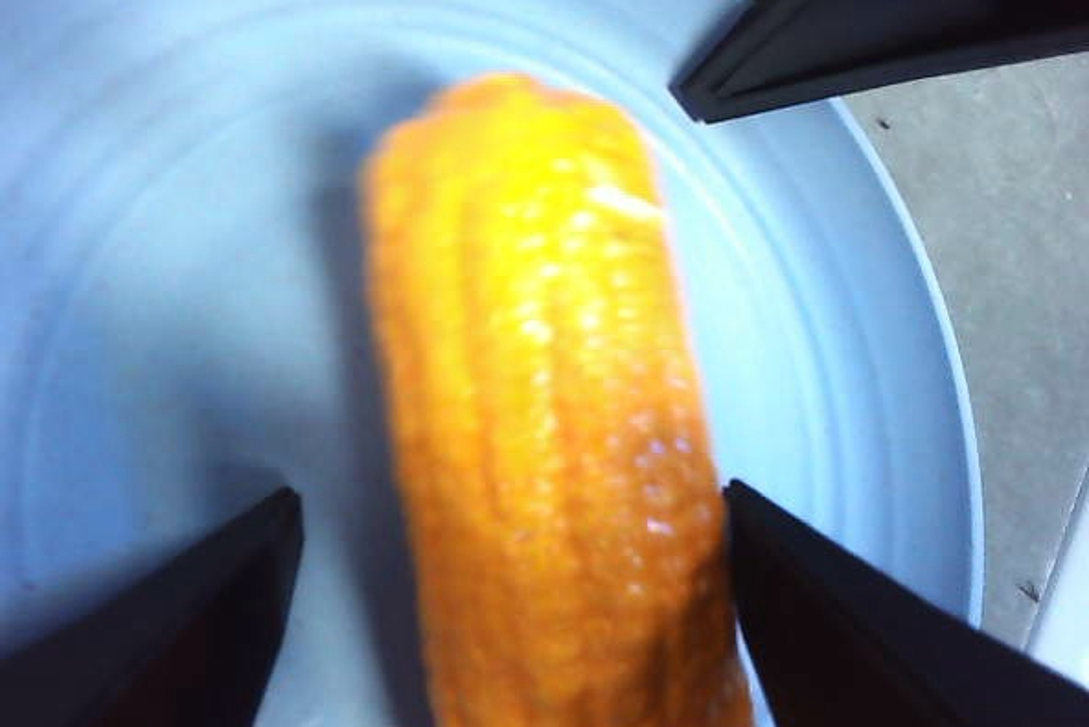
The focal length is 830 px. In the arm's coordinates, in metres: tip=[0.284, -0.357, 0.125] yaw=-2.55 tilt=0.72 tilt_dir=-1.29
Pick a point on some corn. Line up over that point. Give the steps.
Corn: at (547, 472)
Where the gripper would land: (520, 507)
Offset right in the picture ≈ -0.003 m
Offset up in the picture ≈ 0.003 m
Picture right, in the arm's axes = (cos(yaw), sin(yaw)) = (cos(-2.55), sin(-2.55)) = (-0.830, -0.558)
Picture up, in the arm's axes = (-sin(yaw), cos(yaw)) = (0.558, -0.830)
Move = offset right × picture right + offset up × picture up = -0.003 × (-0.830, -0.558) + 0.003 × (0.558, -0.830) = (0.004, -0.001) m
New position = tip + move = (0.284, -0.357) + (0.004, -0.001) = (0.288, -0.358) m
Length of the move = √(0.004² + (-0.001)²) = 0.004 m
Lined up to begin with (within 0.02 m)? 0.004 < 0.02, so yes
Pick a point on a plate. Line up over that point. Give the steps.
Plate: at (131, 234)
Where the gripper would land: (520, 507)
Offset right in the picture ≈ -0.060 m
Offset up in the picture ≈ 0.043 m
Picture right, in the arm's axes = (cos(yaw), sin(yaw)) = (cos(-2.55), sin(-2.55)) = (-0.830, -0.558)
Picture up, in the arm's axes = (-sin(yaw), cos(yaw)) = (0.558, -0.830)
Move = offset right × picture right + offset up × picture up = -0.060 × (-0.830, -0.558) + 0.043 × (0.558, -0.830) = (0.074, -0.002) m
New position = tip + move = (0.284, -0.357) + (0.074, -0.002) = (0.358, -0.359) m
Length of the move = √(0.074² + (-0.002)²) = 0.074 m
Lined up to begin with (within 0.02 m)? 0.074 ≥ 0.02, so no
